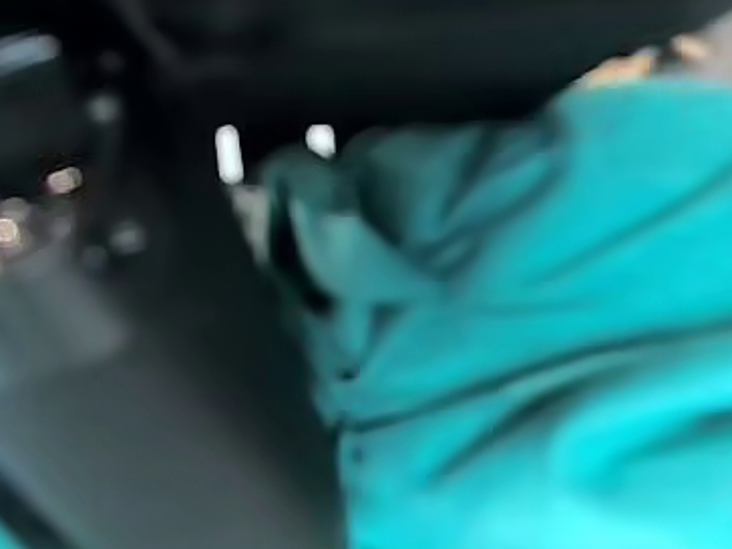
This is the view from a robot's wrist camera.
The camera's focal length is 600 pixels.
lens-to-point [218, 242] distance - 70 mm
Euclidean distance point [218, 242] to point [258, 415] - 23 mm
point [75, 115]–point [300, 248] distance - 38 mm
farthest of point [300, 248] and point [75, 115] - Point [300, 248]
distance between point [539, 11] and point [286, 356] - 52 mm
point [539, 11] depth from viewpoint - 64 mm
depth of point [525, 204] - 88 mm
